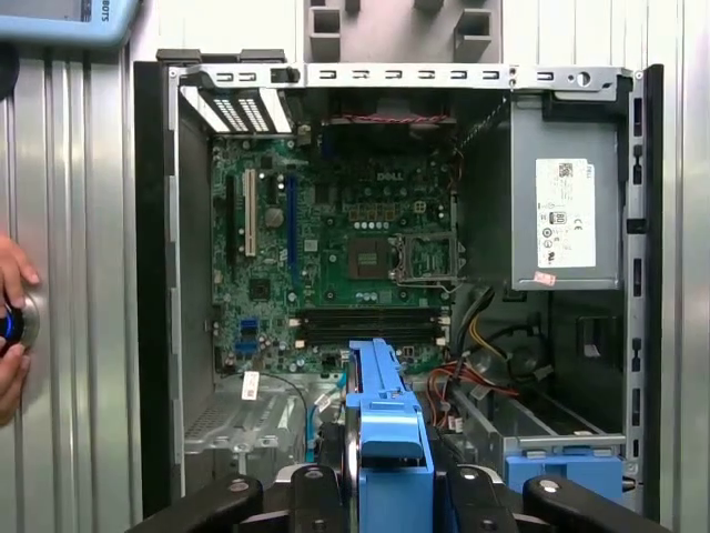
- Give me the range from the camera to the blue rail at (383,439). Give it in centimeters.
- about 12.4 centimeters
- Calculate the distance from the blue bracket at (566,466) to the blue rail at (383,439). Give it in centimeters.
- about 24.5 centimeters
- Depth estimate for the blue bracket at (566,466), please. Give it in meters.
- about 0.304 meters
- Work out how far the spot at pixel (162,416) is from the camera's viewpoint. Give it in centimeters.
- about 29.3 centimeters
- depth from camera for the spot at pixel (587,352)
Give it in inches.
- about 12.5 inches
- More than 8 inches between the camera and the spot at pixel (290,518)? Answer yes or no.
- no
